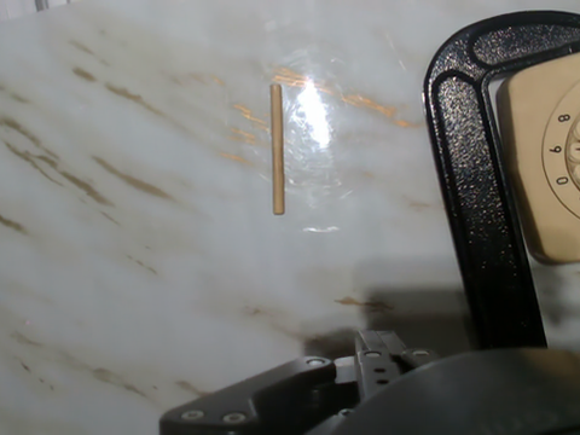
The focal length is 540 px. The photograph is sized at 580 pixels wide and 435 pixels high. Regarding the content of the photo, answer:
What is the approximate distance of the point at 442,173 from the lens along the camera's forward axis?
0.420 meters

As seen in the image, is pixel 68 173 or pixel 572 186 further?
pixel 68 173

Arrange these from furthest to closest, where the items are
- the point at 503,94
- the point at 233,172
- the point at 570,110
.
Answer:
the point at 233,172, the point at 503,94, the point at 570,110

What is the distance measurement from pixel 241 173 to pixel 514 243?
21.7 cm

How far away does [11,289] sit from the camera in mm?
447

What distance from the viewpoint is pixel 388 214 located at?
0.431 meters

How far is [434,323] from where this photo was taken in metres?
0.432

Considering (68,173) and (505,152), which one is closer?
(505,152)

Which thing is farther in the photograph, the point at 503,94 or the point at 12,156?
the point at 12,156

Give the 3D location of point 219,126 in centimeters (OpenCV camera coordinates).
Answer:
(-5.6, -7.3, 43.5)

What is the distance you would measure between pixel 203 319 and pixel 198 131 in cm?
15.1

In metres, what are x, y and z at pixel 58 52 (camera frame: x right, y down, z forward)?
(-0.186, -0.132, 0.439)

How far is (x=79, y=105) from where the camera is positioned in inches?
17.29

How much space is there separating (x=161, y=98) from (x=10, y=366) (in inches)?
9.93

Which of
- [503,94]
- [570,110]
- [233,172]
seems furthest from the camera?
[233,172]

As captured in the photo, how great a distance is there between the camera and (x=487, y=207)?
41.9cm

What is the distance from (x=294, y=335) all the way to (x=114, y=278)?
15.3 cm

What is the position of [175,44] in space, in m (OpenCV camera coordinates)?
(-0.091, -0.137, 0.434)

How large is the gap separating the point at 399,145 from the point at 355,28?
9.7cm

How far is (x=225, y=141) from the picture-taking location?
17.12 inches

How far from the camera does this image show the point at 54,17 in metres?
0.438

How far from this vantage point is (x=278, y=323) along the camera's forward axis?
0.438 metres

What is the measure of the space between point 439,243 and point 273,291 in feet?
0.446
